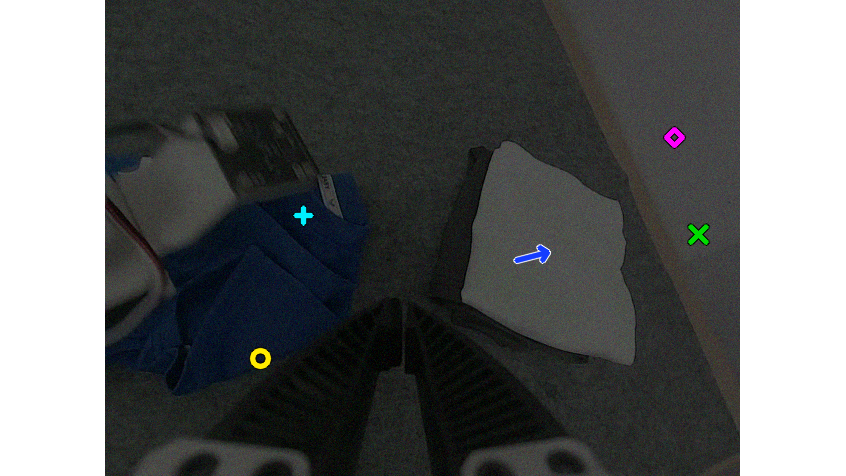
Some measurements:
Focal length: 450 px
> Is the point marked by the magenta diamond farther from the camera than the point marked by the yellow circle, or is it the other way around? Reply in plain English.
The point marked by the magenta diamond is more distant.
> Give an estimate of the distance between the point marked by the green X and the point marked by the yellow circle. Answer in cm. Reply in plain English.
Just about 45.5 centimetres.
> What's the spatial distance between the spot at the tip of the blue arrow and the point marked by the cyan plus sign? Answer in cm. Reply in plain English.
About 19.9 centimetres, straight-line.
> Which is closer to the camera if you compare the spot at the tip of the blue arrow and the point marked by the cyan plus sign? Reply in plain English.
The point marked by the cyan plus sign is nearer.
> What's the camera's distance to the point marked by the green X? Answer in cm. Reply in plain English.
Around 48.8 centimetres.
